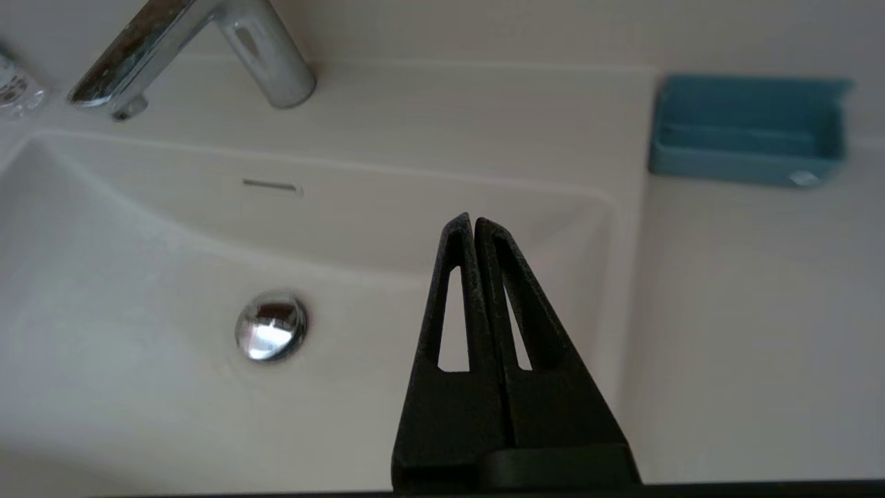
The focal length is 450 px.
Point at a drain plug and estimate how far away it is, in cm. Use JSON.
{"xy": [269, 326], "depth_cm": 42.1}
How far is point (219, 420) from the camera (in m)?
0.396
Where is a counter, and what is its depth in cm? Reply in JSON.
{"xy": [761, 333], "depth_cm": 28.9}
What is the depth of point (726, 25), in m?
0.285
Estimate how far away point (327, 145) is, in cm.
36.1
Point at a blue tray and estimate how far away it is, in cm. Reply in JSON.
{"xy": [746, 132], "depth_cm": 32.6}
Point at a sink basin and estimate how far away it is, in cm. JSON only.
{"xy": [138, 387], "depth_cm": 42.6}
